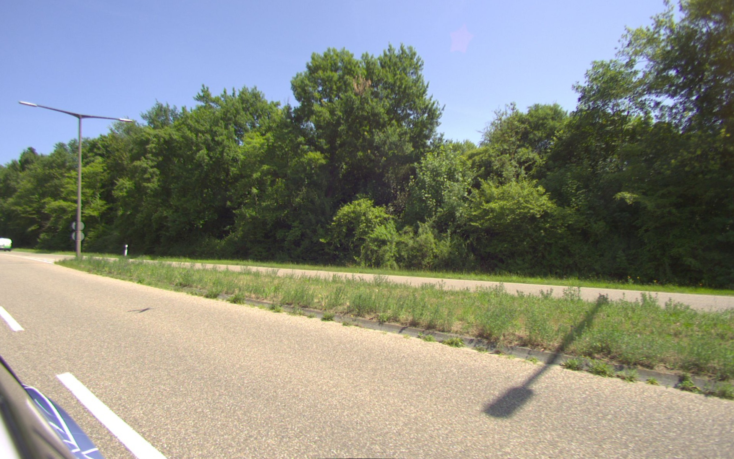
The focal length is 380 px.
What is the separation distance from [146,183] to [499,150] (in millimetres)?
34072

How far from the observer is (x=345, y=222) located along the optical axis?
25.4 m

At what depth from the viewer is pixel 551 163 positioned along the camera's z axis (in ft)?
71.1

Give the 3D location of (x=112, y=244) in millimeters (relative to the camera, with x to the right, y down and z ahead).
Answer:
(-29908, 1974, 45941)

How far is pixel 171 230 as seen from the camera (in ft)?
110

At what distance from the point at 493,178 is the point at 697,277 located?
10.9 m

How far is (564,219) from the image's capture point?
694 inches

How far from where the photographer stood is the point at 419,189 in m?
24.2

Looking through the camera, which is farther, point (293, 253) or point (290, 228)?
point (290, 228)

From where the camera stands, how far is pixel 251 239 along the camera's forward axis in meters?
31.7

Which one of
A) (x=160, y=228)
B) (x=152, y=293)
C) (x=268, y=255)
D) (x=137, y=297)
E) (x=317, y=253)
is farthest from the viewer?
(x=160, y=228)

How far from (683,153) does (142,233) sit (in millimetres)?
46606

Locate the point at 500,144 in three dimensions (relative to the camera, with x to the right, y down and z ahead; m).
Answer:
(7.82, -4.53, 21.36)

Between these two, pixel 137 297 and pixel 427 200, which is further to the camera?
pixel 427 200

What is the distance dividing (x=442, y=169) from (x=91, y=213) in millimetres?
47098

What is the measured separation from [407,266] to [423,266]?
953 mm

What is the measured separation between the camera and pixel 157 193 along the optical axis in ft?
124

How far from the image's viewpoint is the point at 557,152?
71.9 ft

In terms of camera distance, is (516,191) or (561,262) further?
(516,191)

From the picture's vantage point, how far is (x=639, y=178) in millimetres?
16959

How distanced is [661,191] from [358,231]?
51.6ft

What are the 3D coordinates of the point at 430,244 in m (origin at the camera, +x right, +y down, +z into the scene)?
(3.91, 0.91, 21.45)

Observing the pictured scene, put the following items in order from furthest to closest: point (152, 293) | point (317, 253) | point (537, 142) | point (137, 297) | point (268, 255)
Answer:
point (268, 255)
point (317, 253)
point (537, 142)
point (152, 293)
point (137, 297)
